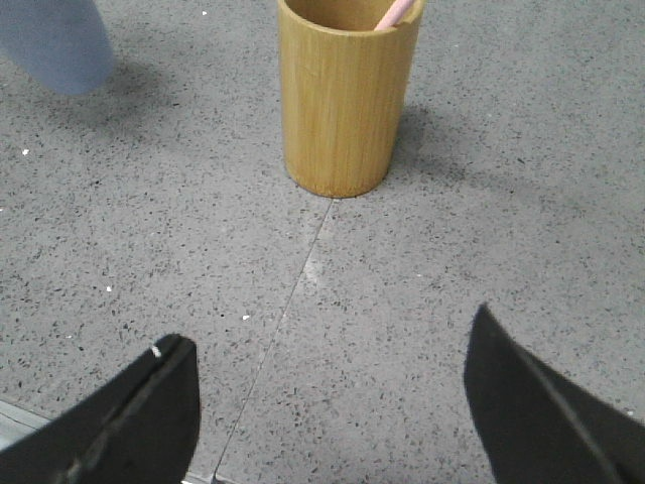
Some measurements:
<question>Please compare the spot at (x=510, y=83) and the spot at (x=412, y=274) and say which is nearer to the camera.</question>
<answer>The spot at (x=412, y=274)</answer>
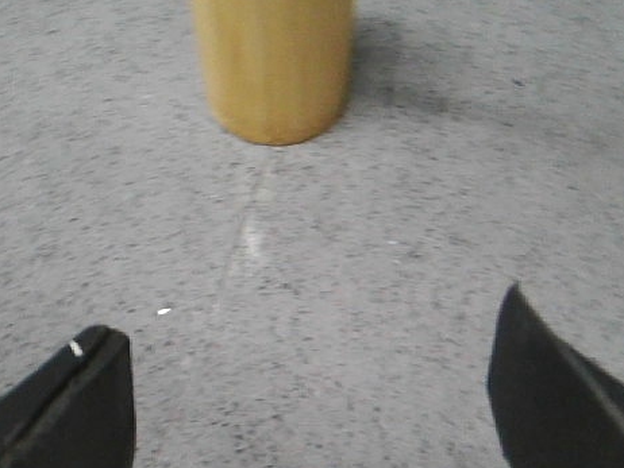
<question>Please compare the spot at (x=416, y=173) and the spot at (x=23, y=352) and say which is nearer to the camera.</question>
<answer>The spot at (x=23, y=352)</answer>
